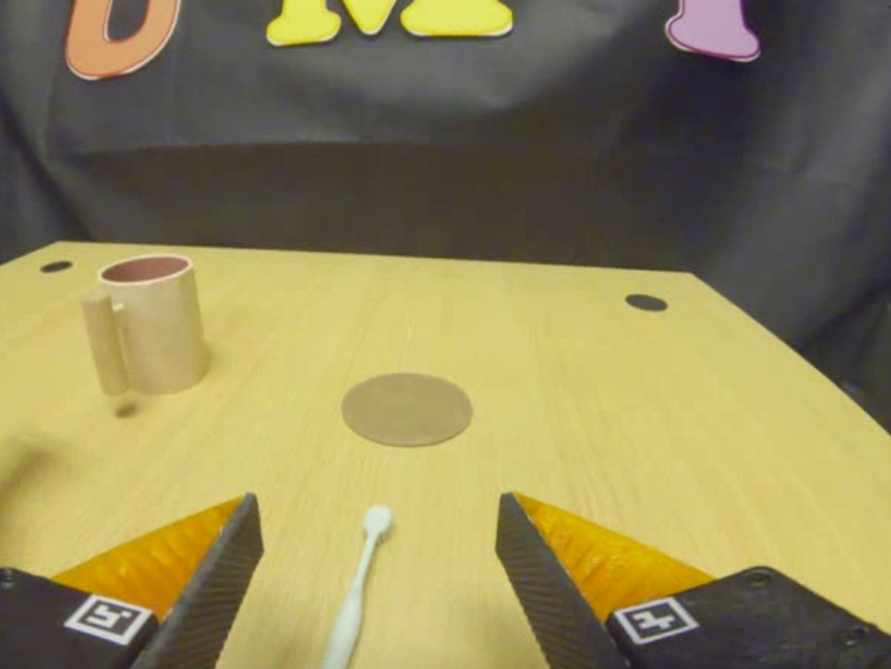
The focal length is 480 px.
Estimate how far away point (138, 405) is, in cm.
31.3
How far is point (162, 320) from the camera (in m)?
0.310
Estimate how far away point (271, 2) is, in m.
0.613
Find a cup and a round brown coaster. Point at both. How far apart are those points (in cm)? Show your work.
Cup: at (142, 310), depth ≈ 29.9 cm
Round brown coaster: at (403, 408), depth ≈ 32.5 cm
Offset across the image ≈ 19.3 cm
Depth offset = 32.5 − 29.9 = 2.6 cm
Straight-line distance = √(offset across the image² + depth offset²) = √(19.3² + 2.6²) = 19.5 cm
